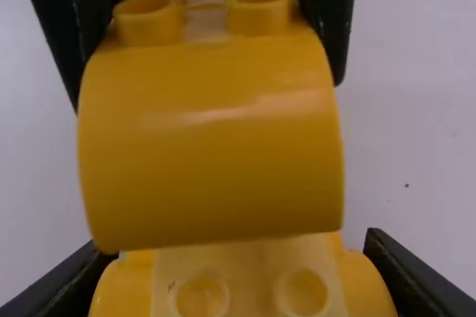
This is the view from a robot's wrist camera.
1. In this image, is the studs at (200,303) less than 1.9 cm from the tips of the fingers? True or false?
false
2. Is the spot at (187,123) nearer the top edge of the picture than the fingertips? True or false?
true
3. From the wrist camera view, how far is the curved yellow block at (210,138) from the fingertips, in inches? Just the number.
2.3
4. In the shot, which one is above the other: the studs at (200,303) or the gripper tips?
the gripper tips
